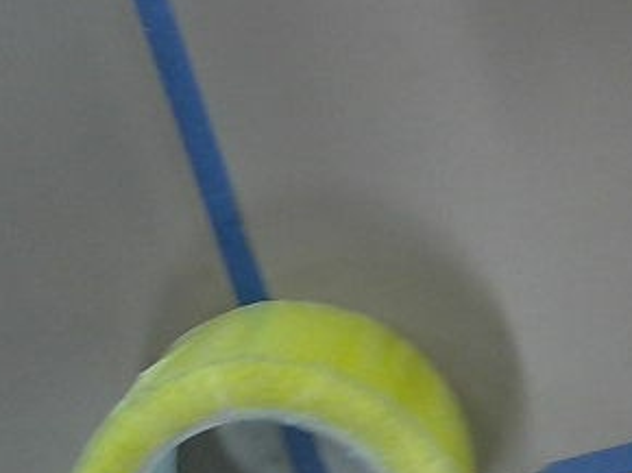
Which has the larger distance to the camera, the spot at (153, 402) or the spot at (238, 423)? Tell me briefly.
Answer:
I think the spot at (238, 423).
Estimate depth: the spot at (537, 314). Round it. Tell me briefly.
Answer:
The camera is 0.30 m from the spot at (537, 314).
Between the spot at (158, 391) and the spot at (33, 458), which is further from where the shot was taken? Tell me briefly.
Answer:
Looks like the spot at (33, 458).
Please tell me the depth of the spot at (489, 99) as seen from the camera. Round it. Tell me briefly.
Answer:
It's about 0.29 m away.
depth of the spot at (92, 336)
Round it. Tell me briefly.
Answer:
Maybe 0.32 m.
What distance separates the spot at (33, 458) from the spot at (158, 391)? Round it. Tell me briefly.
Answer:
0.09 m
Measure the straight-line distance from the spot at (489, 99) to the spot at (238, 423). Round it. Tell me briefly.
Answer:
approx 0.13 m
